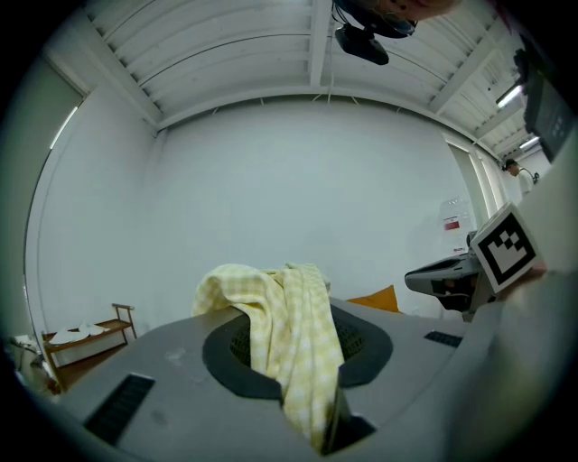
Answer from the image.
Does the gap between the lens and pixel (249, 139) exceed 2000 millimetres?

Nope.

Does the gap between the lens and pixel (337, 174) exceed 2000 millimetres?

Nope.

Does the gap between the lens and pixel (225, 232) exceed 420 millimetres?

Yep.

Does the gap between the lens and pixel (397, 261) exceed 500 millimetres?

Yep.

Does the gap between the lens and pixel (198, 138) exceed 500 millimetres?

Yep.

